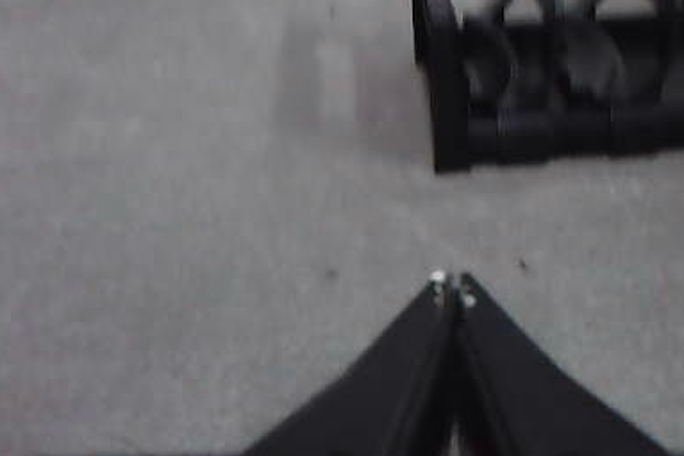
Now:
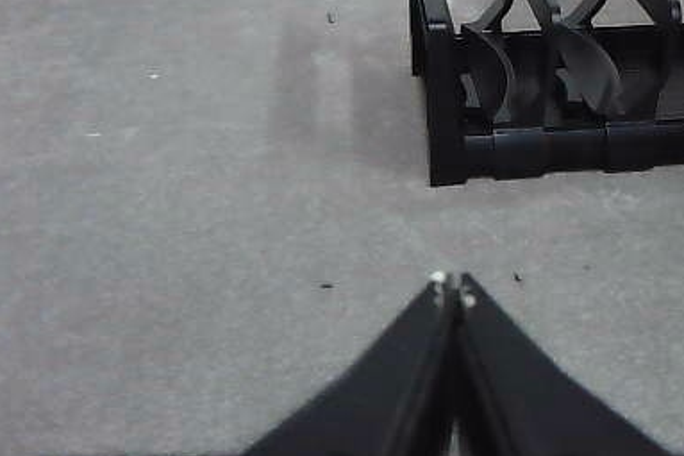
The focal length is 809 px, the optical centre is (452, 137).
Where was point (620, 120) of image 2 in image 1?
[624, 106]
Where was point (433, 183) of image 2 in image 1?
[437, 171]
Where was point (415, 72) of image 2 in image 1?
[417, 62]
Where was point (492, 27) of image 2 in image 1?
[494, 16]
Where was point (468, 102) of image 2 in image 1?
[472, 90]
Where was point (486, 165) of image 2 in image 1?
[490, 152]
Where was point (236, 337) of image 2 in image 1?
[242, 325]
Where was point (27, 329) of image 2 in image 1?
[34, 320]
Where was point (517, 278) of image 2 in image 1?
[522, 264]
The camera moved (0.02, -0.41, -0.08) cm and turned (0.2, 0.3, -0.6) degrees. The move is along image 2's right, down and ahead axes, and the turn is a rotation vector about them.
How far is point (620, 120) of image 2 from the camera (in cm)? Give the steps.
Match in image 1: (624, 106)
Lens distortion: small
Corrected for the turn = (624, 106) rotated by (-0.2, -0.3, 0.6) degrees = (620, 111)
Parallax in y = 111 - 120 = -9 px, too small to triangulate
Estimated depth ~ 36.8 cm
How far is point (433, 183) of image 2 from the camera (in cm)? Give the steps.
Match in image 1: (437, 171)
Lens distortion: small
Corrected for the turn = (437, 171) rotated by (-0.2, -0.3, 0.6) degrees = (432, 174)
Parallax in y = 174 - 183 = -9 px, too small to triangulate
Estimated depth ~ 36.1 cm
